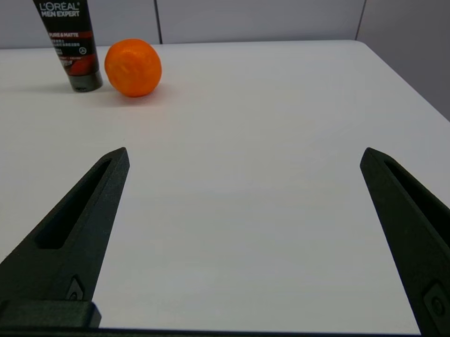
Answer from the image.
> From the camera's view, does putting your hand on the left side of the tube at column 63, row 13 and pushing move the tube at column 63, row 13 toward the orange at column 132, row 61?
Yes
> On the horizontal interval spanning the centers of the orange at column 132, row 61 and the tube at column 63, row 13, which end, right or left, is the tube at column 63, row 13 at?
Left
